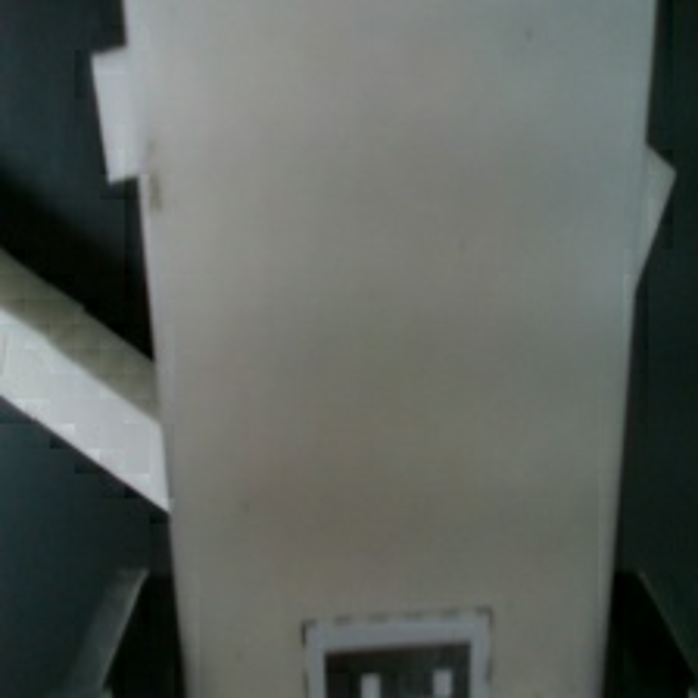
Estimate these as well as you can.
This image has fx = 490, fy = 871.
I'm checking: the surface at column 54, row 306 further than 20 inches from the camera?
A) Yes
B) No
B)
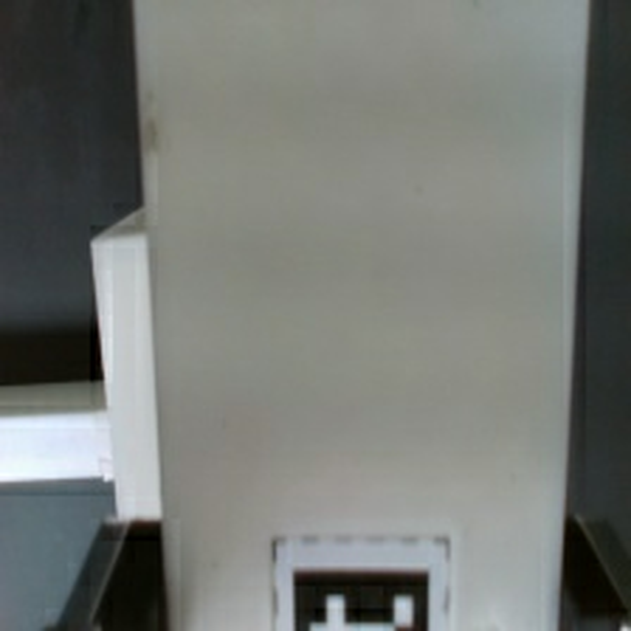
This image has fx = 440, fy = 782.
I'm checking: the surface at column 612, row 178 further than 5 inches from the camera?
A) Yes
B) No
A)
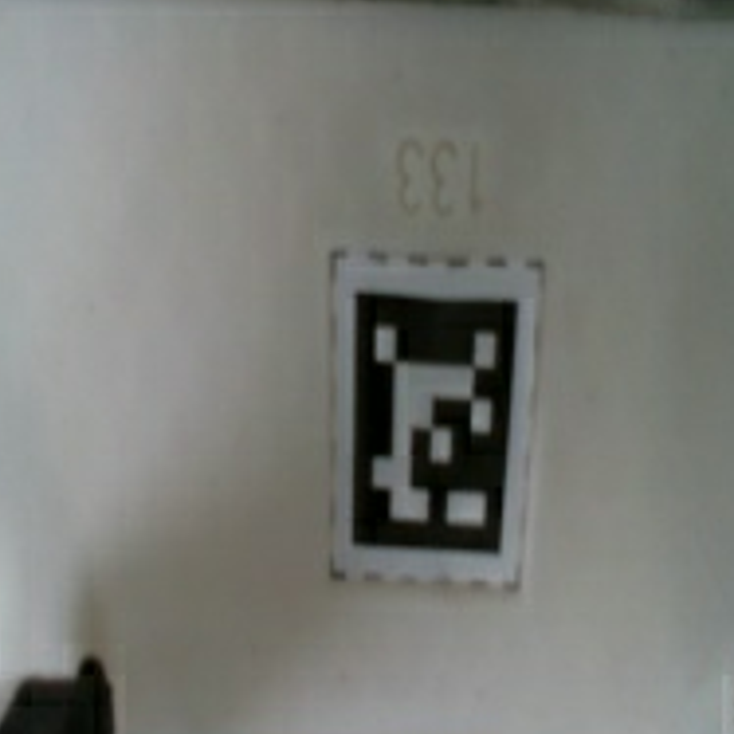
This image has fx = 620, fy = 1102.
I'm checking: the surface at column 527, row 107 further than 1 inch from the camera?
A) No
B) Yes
B)
